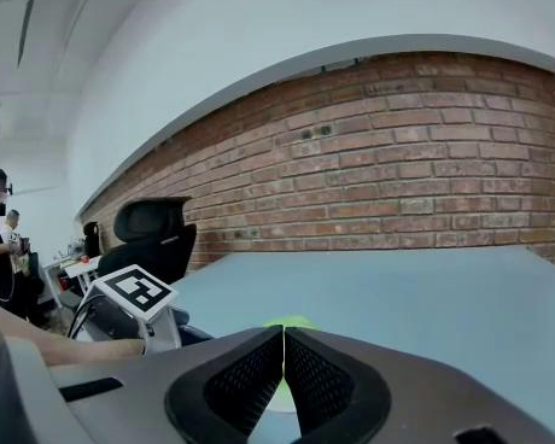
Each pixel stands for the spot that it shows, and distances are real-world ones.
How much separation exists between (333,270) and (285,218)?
11.74 inches

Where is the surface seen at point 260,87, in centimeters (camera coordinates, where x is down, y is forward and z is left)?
(-51.7, 61.8, 7.0)

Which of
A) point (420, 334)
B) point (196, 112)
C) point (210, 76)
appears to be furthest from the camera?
point (196, 112)

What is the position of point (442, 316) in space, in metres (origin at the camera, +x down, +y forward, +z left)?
(0.157, 0.217, -0.280)

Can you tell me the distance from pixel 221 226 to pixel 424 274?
0.824m

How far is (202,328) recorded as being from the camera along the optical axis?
0.314 m

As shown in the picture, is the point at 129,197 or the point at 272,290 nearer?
the point at 272,290

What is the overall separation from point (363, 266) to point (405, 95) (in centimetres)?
56.8

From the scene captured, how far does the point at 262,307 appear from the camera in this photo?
0.372m

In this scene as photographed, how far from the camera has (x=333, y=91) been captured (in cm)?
55.1

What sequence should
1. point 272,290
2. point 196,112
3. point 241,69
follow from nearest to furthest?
point 272,290, point 241,69, point 196,112

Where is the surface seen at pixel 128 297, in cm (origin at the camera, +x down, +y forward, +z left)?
(6.5, 12.9, 13.4)

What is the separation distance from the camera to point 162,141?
0.912m

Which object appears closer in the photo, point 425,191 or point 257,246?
point 425,191

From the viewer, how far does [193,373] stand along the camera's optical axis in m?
0.053

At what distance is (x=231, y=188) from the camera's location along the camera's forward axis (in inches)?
31.81

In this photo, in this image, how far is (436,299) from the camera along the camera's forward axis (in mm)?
263

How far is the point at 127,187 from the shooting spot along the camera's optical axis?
129.1 centimetres

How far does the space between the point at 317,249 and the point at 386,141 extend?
1.468 feet

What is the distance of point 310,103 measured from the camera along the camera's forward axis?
1.948ft

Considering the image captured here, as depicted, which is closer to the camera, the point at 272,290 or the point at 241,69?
the point at 272,290

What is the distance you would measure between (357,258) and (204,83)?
876mm

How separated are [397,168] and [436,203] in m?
0.170
